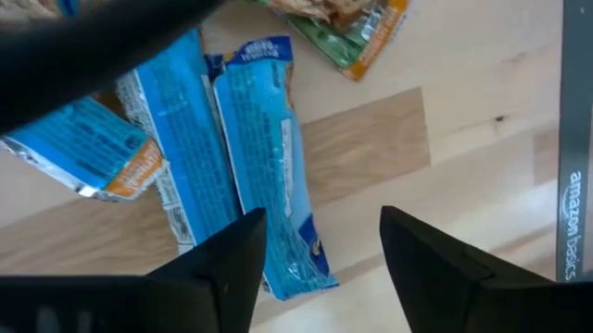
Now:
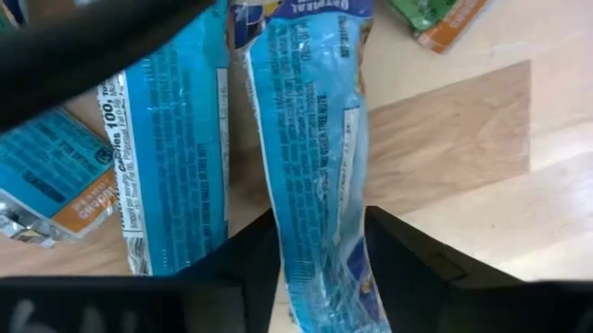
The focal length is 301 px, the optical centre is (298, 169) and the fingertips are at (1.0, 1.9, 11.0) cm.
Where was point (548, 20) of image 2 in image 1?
[429, 62]
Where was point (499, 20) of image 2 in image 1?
[397, 61]
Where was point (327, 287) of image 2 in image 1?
[282, 246]
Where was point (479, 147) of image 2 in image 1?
[393, 148]
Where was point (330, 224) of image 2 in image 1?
[280, 199]
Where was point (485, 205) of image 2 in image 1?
[402, 190]
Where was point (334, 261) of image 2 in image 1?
[286, 227]
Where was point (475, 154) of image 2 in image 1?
[391, 153]
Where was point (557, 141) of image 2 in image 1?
[448, 143]
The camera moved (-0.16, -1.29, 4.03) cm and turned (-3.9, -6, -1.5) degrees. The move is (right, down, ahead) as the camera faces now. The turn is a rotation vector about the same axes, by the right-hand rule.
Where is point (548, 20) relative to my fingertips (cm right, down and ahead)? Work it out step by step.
Match in image 1: (429, 62)
Lens distortion: small
With the camera's turn undone = (429, 62) rotated by (3.9, 6, 1.5) degrees = (476, 36)
Disparity in x = 476 - 548 = -72 px
Pixels from centre = 476 - 298 = 178 px
Depth = (focal length * move right - pixels from centre * move ahead) / disparity = (301 * (-0.16) - 178 * 4.03) / (-72) = (-48.16 - 717.34) / (-72) = -765.5 / (-72) = 10.6 cm
Right of the camera = (x - centre x) * depth / focal length = (548 - 298) * 10.6 / 301 = 8.8 cm
Down from the camera = (y - centre y) * depth / focal length = (20 - 169) * 10.6 / 301 = -5.2 cm
Offset = (right, down, depth) - fingertips = (8.8, -5.2, 10.6) - (1.0, 1.9, 11.0) = (7.8, -7.1, -0.4) cm
Between the fingers? no
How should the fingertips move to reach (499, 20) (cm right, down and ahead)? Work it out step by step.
Match in image 1: (397, 61)
Lens distortion: small
With the camera's turn undone = (397, 61) rotated by (3.9, 6, 1.5) degrees = (440, 35)
Disparity in x = 440 - 499 = -59 px
Pixels from centre = 440 - 298 = 142 px
Depth = (focal length * move right - pixels from centre * move ahead) / disparity = (301 * (-0.16) - 142 * 4.03) / (-59) = (-48.16 - 572.26) / (-59) = -620.42 / (-59) = 10.5 cm
Right of the camera = (x - centre x) * depth / focal length = (499 - 298) * 10.5 / 301 = 7.0 cm
Down from the camera = (y - centre y) * depth / focal length = (20 - 169) * 10.5 / 301 = -5.2 cm
Offset = (right, down, depth) - fingertips = (7.0, -5.2, 10.5) - (1.0, 1.9, 11.0) = (6.0, -7.1, -0.5) cm
Between the fingers? no
